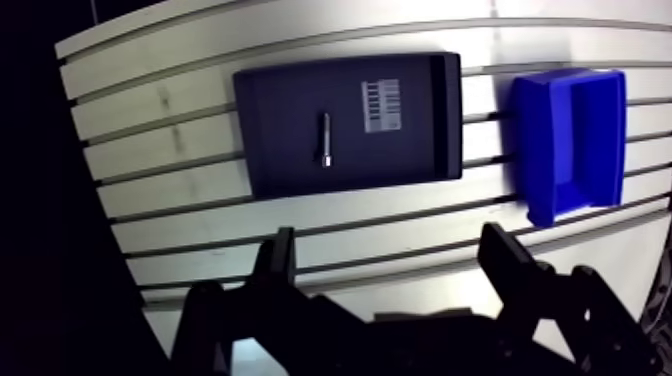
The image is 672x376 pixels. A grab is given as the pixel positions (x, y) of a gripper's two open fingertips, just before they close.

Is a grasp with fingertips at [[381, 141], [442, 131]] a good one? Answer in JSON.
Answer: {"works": false, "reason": "too_narrow"}

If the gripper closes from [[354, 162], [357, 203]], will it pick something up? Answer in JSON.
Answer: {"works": true}

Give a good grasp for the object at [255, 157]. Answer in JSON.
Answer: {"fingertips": [[357, 170], [359, 194]]}

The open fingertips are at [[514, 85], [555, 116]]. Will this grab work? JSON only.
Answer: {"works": true}

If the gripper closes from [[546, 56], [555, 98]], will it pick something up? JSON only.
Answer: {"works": true}

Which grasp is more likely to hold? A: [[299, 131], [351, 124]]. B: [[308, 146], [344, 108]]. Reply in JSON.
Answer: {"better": "A", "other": "slips"}

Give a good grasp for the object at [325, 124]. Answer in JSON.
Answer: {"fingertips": [[309, 137], [342, 137]]}

